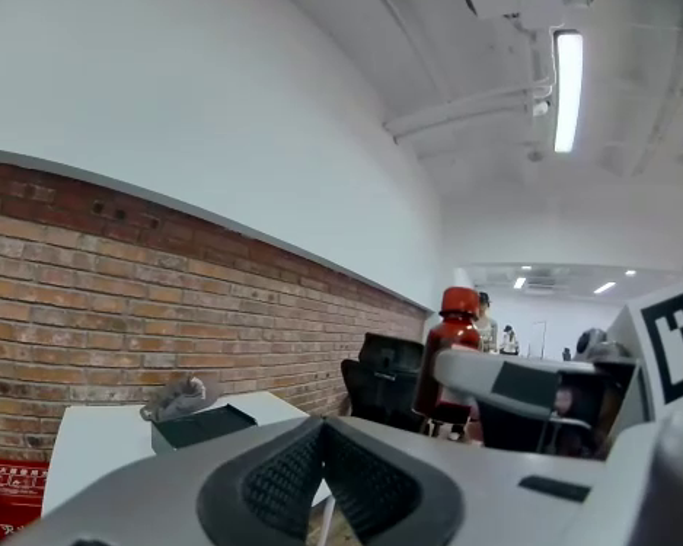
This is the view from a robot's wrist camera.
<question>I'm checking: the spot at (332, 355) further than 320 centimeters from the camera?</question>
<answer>no</answer>
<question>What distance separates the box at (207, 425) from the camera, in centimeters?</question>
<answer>Depth: 40.8 centimeters.</answer>
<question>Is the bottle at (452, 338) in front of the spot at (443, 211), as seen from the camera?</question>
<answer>yes</answer>
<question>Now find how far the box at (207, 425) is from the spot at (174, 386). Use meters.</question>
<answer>Roughly 0.256 meters in a straight line.</answer>
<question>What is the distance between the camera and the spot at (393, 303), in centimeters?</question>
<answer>206.3 centimeters from the camera.</answer>
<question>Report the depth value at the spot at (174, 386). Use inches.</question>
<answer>21.3 inches from the camera.</answer>
